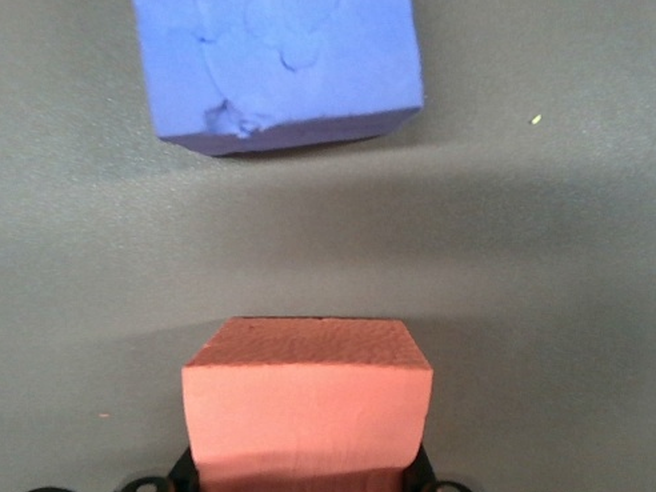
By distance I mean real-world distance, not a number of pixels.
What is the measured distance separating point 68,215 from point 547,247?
16.5 centimetres

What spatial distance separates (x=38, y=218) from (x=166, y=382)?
0.229 feet

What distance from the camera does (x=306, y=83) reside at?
12.1 cm

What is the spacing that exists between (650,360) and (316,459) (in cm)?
13.8

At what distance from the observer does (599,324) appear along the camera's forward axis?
18.4 centimetres

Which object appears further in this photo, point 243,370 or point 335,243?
point 335,243

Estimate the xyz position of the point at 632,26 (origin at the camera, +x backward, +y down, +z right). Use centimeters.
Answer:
(-17.4, -7.5, 10.3)

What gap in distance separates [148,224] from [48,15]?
72 millimetres

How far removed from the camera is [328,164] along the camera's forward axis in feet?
0.577

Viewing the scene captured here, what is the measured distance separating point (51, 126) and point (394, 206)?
4.55 inches

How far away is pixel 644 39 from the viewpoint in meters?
0.175

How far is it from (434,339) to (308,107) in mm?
99

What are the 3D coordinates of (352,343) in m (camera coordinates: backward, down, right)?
(-0.143, 0.027, 0.007)

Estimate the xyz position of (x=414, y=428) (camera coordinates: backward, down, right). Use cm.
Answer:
(-12.4, 4.5, 2.1)

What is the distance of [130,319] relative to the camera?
178mm

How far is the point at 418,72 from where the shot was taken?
122 millimetres

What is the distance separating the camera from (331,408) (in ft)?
0.401

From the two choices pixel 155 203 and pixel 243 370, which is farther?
pixel 155 203

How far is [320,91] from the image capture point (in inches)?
4.76

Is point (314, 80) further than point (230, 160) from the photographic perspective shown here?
No

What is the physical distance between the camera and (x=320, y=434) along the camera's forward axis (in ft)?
0.406
